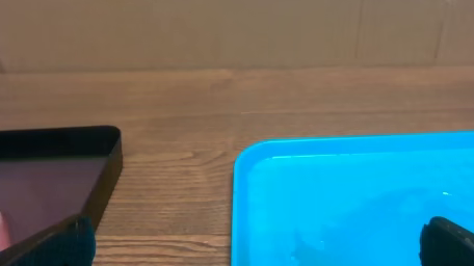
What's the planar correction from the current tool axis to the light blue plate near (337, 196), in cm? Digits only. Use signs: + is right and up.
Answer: 8, -15
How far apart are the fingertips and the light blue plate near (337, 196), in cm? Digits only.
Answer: 25
